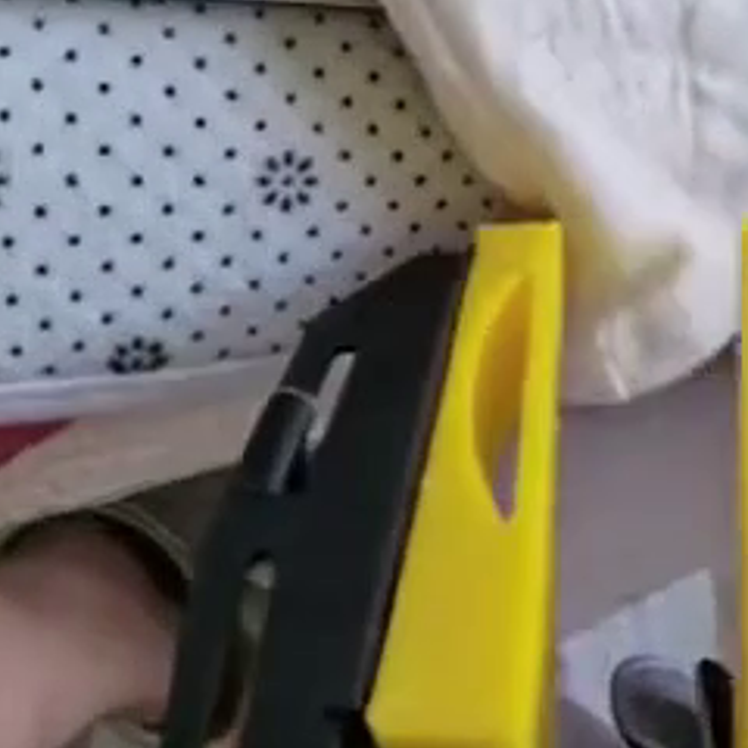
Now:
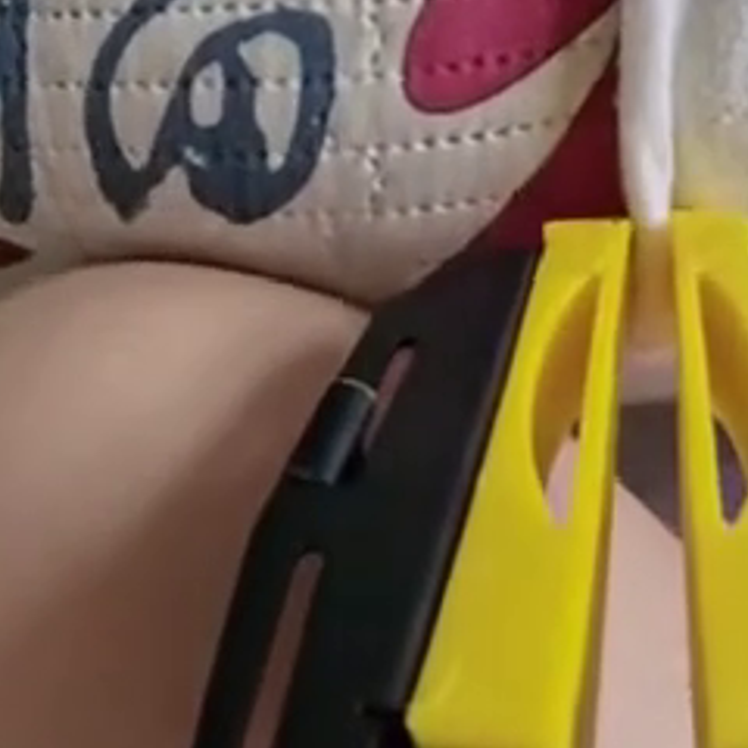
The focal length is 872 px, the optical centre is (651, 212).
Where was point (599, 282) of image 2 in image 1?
moved
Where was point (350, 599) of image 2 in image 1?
on the gripper
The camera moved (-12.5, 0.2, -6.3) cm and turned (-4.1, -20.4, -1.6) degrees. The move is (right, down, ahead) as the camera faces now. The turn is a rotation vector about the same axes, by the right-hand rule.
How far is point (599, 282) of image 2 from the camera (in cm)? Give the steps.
Same point in image 1: it moved, so can't triangulate
Depth ≈ 11.2 cm
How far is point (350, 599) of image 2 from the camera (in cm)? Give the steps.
Same point in image 1: it moves with the camera, so can't triangulate
Depth ≈ 6.9 cm
